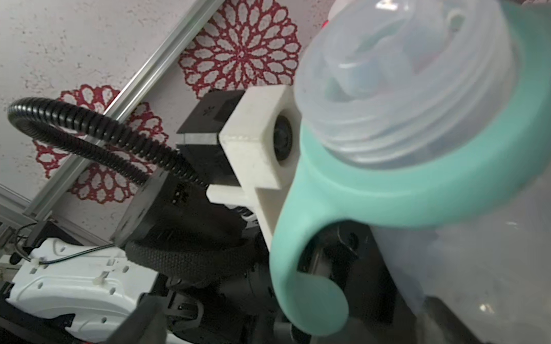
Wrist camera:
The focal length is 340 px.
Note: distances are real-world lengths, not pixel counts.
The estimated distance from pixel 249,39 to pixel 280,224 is 504 mm.
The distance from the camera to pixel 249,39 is 557 mm.
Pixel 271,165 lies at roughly 127 mm from the camera.
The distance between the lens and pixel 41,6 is 478 mm.
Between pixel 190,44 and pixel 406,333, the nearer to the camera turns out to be pixel 406,333.
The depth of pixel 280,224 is 108 mm.
